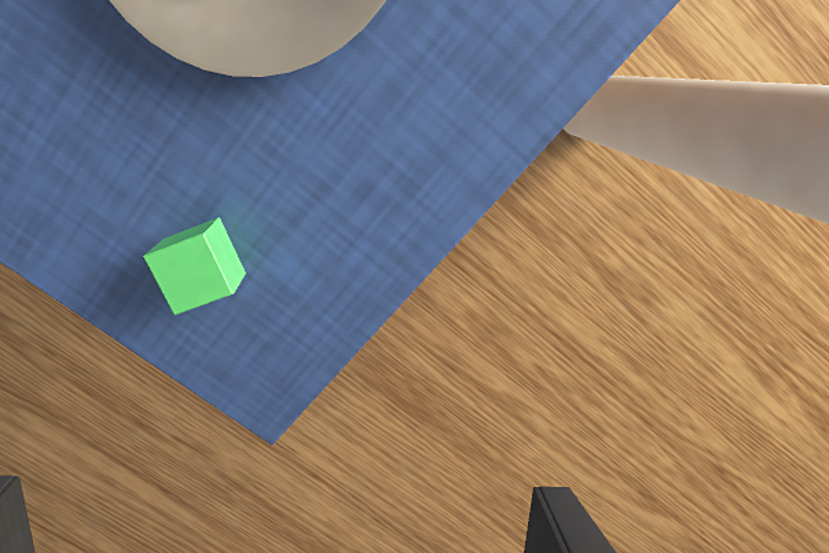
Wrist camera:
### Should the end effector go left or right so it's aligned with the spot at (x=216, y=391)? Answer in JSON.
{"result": "left"}

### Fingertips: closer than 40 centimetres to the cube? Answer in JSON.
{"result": true}

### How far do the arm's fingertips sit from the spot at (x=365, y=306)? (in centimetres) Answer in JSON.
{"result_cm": 27.5}

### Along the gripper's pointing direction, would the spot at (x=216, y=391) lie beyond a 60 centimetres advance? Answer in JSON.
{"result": false}

